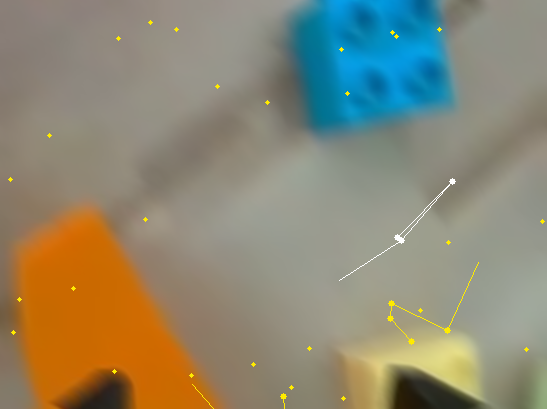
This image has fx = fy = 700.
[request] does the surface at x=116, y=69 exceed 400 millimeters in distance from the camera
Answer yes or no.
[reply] no
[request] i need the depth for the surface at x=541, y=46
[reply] Relative to the camera, the surface at x=541, y=46 sits at a depth of 225 millimeters.
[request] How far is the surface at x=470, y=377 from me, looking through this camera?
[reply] The z-distance from the camera to the surface at x=470, y=377 is 190 millimeters.
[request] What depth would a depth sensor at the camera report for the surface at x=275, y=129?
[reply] As far as I can tell, the surface at x=275, y=129 is 193 millimeters from the camera.
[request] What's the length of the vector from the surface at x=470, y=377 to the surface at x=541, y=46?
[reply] Measured in 3D, the distance from the surface at x=470, y=377 to the surface at x=541, y=46 is 105 millimeters.
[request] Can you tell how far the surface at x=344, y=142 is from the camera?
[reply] The surface at x=344, y=142 lies at roughly 201 millimeters from the camera.
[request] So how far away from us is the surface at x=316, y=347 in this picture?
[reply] The surface at x=316, y=347 lies at roughly 196 millimeters from the camera.
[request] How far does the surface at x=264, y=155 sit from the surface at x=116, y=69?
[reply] The estimated distance from the surface at x=264, y=155 to the surface at x=116, y=69 is 45 millimeters.
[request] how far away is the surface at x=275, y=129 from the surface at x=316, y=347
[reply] As the crow flies, the surface at x=316, y=347 to the surface at x=275, y=129 is 62 millimeters.
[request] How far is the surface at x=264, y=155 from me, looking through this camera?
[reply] The distance between the lens and the surface at x=264, y=155 is 192 millimeters.
